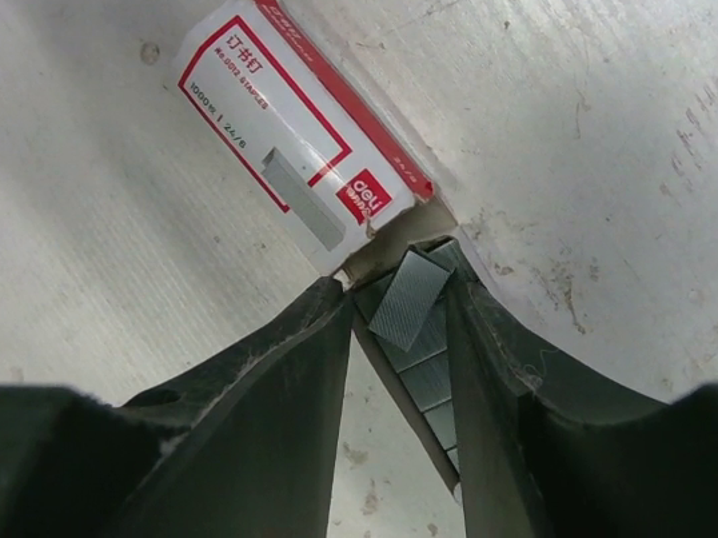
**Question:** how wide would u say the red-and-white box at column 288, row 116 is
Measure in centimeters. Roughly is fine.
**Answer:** 3

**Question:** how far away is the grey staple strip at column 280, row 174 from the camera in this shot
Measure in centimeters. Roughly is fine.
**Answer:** 14

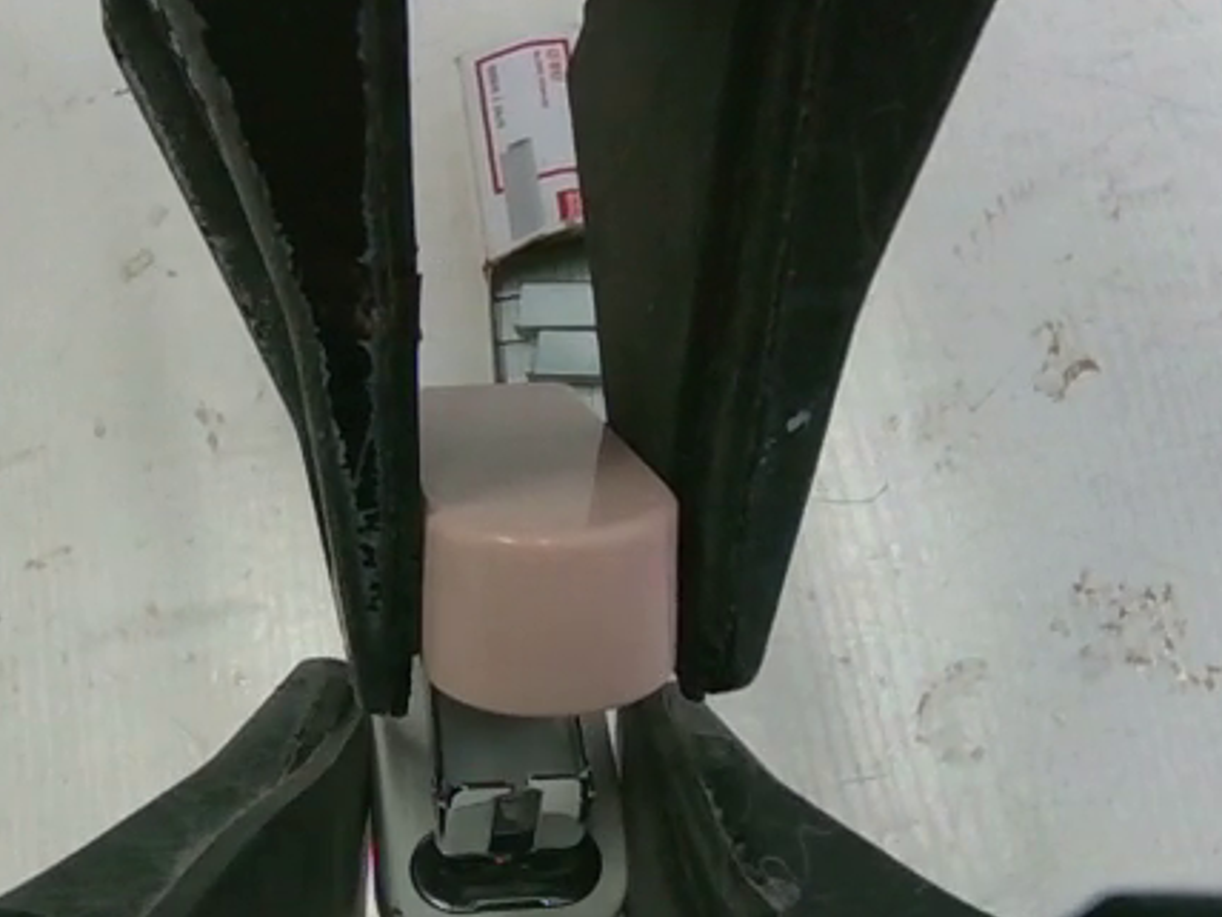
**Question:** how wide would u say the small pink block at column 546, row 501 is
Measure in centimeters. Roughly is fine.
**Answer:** 2

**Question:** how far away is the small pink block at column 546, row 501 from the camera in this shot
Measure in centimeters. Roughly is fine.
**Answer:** 10

